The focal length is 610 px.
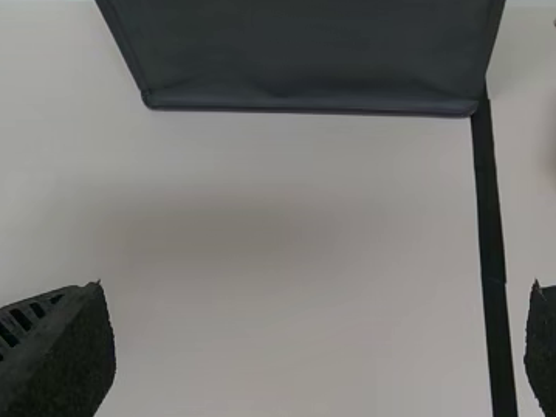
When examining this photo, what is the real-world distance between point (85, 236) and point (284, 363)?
0.632 ft

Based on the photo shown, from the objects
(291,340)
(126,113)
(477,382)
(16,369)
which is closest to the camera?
(16,369)

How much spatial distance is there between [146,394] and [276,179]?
0.20 meters

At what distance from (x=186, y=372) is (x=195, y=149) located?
0.637 ft

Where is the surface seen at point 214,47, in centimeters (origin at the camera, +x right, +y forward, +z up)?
(-4.8, 49.9, 12.5)

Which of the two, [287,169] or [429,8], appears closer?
[429,8]

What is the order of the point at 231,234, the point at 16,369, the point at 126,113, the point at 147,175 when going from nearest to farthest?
1. the point at 16,369
2. the point at 231,234
3. the point at 147,175
4. the point at 126,113

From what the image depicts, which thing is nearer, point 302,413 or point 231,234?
point 302,413

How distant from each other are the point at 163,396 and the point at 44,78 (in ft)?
1.06

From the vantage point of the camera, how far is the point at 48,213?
0.52m

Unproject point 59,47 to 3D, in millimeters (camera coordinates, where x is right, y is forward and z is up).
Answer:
(-201, 615, 149)

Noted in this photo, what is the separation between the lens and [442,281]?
1.498ft

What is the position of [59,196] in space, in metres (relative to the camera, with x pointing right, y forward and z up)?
(-0.177, 0.531, 0.009)

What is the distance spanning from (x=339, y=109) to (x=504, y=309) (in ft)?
0.73

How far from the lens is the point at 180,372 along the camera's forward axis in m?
0.44

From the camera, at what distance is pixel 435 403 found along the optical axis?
41.1 cm

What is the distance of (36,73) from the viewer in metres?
0.60

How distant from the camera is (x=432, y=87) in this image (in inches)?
20.15

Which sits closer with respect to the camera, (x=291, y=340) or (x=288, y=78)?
(x=291, y=340)

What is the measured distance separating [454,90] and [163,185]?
0.843ft

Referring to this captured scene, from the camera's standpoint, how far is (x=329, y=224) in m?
0.49

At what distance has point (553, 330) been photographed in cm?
9.4

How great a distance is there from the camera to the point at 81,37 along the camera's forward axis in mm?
618
